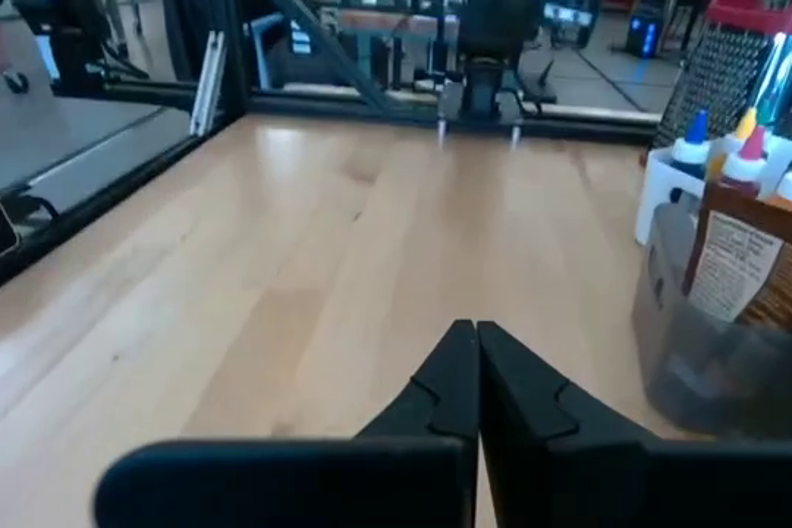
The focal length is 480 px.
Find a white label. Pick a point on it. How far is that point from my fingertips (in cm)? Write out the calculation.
Where the fingertips would meet: pixel (479, 342), depth ≈ 10.9 cm
White label: pixel (739, 248), depth ≈ 26.0 cm
Ahead = object depth - fingertip depth = 26.0 - 10.9 = 15.1 cm
Right of the fingertips ≈ 15.8 cm
Down from the fingertips ≈ -2.5 cm
Total distance = √(ahead² + right² + down²) = √(15.1² + 15.8² + (-2.5)²) = 22.0 cm
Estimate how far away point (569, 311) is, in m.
0.360
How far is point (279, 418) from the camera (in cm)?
26.2
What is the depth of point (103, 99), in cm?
71.4
